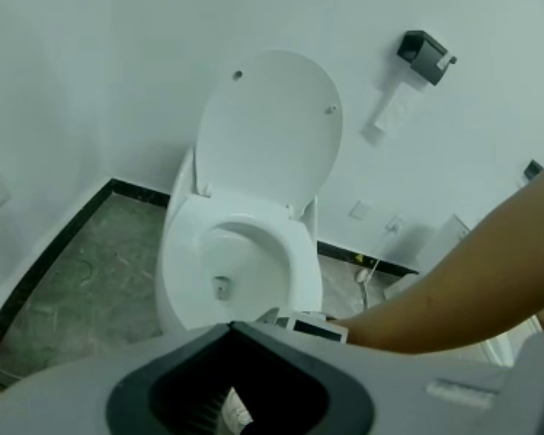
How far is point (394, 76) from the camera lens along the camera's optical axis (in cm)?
70.9

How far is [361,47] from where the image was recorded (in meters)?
0.65

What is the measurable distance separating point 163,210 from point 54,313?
67.4cm

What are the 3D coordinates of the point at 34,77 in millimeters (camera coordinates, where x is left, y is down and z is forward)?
(595, -387, 306)

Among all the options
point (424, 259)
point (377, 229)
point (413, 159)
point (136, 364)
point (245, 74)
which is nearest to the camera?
point (136, 364)

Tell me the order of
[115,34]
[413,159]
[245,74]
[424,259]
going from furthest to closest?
[424,259], [413,159], [115,34], [245,74]

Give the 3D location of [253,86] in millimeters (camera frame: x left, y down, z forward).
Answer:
(32, -309, 477)

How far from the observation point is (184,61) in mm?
640

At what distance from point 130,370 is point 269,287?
1.866ft

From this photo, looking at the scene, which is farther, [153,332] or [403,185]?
[403,185]

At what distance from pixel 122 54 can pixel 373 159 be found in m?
1.07

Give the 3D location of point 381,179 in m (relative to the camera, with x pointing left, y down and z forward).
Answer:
(-0.499, -0.168, 0.980)

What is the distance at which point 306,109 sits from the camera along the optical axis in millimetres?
523

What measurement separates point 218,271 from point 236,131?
42.9 cm

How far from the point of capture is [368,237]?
47.44 inches

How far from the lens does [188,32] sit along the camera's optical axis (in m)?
0.58

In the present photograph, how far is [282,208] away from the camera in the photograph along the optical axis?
63.5cm

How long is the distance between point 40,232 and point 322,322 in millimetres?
880

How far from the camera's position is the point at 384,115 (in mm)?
768

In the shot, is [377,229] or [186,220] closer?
[186,220]

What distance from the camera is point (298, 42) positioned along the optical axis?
636mm

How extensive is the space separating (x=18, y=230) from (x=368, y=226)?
4.821 feet

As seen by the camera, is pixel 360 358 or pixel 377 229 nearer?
pixel 360 358
